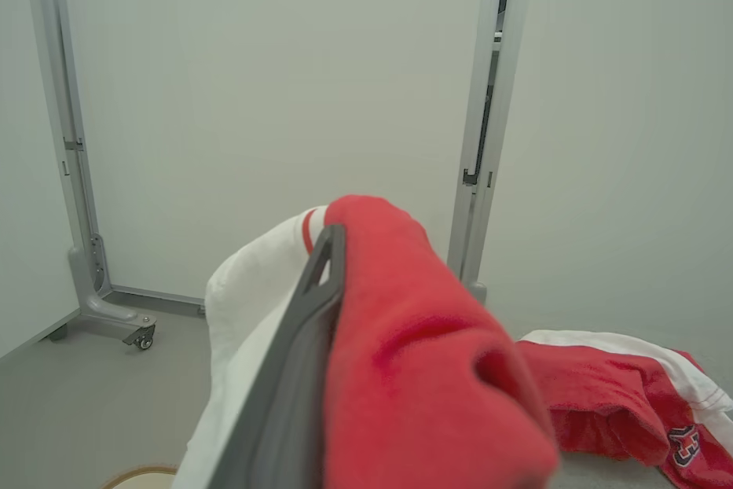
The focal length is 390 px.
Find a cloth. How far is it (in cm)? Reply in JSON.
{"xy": [637, 403], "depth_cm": 29.0}
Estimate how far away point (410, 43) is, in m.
0.79
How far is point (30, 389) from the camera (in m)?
0.84
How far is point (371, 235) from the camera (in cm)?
10.3
